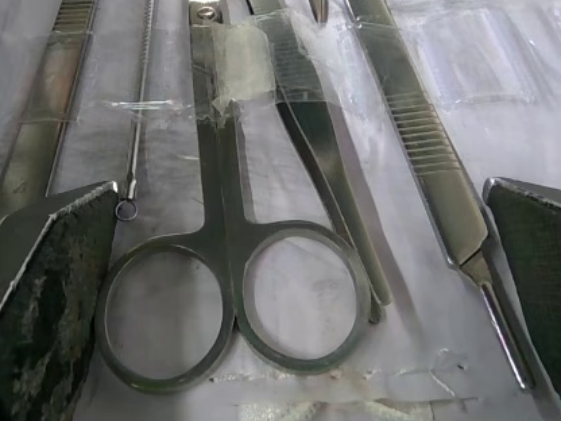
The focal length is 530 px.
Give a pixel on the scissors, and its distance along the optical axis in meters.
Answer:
(225, 281), 0.094 meters

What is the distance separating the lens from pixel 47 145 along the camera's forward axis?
10.8cm

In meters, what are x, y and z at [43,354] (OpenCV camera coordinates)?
(-0.030, 0.018, 0.066)

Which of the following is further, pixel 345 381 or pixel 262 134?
pixel 262 134

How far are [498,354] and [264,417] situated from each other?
0.127 ft

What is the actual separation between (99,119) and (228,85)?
30 millimetres

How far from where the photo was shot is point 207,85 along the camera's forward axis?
118 mm

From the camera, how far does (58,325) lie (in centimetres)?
7.1

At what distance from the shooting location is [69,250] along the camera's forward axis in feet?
0.241

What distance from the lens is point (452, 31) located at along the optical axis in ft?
0.430

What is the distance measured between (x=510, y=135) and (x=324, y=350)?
0.205 feet

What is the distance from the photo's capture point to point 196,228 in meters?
0.101

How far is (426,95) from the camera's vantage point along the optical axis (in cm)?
11.9

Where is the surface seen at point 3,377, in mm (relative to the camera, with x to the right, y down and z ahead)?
(-31, 18, 58)

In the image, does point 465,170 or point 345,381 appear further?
point 465,170

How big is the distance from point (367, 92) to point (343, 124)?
0.012m

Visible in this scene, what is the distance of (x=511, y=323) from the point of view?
9.0 centimetres

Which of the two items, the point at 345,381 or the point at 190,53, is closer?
the point at 345,381
